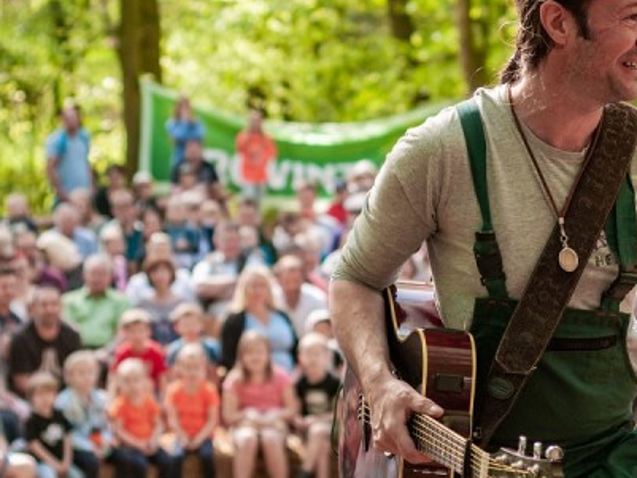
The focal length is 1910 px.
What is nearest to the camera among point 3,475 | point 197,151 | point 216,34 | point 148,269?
point 3,475

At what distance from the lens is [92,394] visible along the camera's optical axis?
12120 millimetres

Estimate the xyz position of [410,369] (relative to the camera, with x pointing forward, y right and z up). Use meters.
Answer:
(3.52, 0.17, -0.24)

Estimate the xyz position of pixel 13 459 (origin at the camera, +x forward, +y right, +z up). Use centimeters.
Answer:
(1152, -181, -132)

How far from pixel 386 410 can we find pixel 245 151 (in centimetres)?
1691

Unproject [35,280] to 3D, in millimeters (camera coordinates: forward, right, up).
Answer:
(14491, -2119, -310)

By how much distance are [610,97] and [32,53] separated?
2545 cm

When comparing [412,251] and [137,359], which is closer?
[412,251]

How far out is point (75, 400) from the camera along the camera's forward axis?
12.0m

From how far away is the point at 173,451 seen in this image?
1234cm

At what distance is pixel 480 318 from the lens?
11.6 feet

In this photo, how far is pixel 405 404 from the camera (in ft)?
11.0

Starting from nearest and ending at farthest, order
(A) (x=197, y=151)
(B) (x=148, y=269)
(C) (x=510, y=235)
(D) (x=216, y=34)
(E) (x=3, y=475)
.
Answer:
(C) (x=510, y=235)
(E) (x=3, y=475)
(B) (x=148, y=269)
(A) (x=197, y=151)
(D) (x=216, y=34)

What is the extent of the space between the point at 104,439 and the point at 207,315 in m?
2.15

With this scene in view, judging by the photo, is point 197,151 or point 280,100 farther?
point 280,100

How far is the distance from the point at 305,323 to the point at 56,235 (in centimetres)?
276

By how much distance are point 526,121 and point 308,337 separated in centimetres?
925

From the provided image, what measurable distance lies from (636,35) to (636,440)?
2.49 ft

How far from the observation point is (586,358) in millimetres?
3507

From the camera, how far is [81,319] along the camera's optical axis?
13660 millimetres

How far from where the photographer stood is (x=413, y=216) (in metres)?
3.59

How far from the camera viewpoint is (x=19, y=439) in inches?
464

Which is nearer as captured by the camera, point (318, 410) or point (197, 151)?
point (318, 410)
